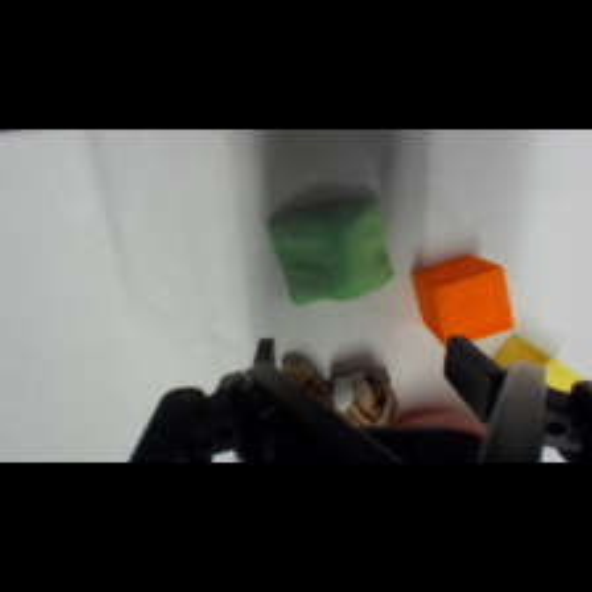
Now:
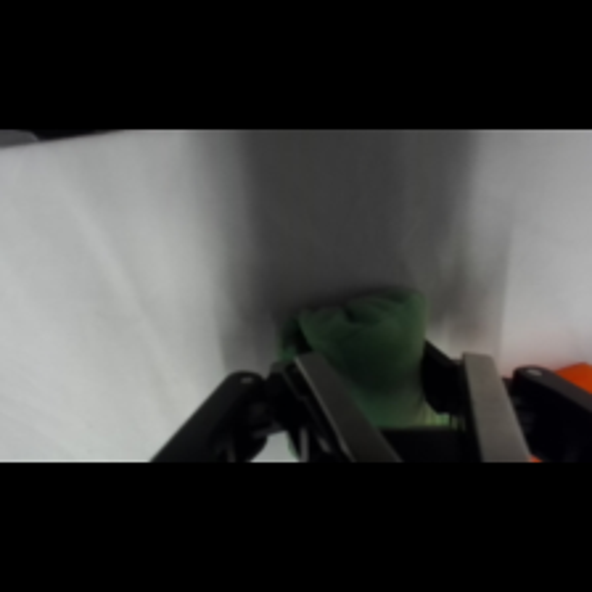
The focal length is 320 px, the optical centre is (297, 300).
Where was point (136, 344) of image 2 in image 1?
[205, 236]
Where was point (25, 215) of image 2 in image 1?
[149, 154]
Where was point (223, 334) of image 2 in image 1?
[257, 230]
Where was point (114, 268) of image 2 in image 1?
[197, 187]
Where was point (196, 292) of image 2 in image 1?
[243, 203]
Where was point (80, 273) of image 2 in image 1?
[177, 190]
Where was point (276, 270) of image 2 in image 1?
[289, 191]
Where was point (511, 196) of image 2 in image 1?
[420, 151]
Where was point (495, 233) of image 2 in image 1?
[412, 172]
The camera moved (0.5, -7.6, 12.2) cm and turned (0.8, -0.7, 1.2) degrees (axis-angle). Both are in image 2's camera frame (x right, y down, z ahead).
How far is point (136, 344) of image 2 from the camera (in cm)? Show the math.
In image 1: (205, 236)
Lens distortion: small
Corrected for the turn = (205, 236) rotated by (-0.8, 0.7, -1.2) degrees = (208, 243)
Parallax in y = 243 - 344 = -101 px
Pixels from centre = 243 - 300 = -57 px
Depth = (focal length * move down - pixels from centre * move ahead) / parallax = (320 * (-7.6) - (-57) * 12.2) / (-101) = (-2432 - (-695.4)) / (-101) = -1736.6 / (-101) = 17.2 cm
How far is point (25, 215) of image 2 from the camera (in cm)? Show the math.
In image 1: (149, 154)
Lens distortion: small
Corrected for the turn = (149, 154) rotated by (-0.8, 0.7, -1.2) degrees = (152, 163)
Parallax in x = 152 - 25 = 127 px
Pixels from centre = 152 - 297 = -145 px
Depth = (focal length * move right - pixels from centre * move ahead) / parallax = (320 * 0.5 - (-145) * 12.2) / 127 = (160 - (-1769)) / 127 = 1929 / 127 = 15.2 cm
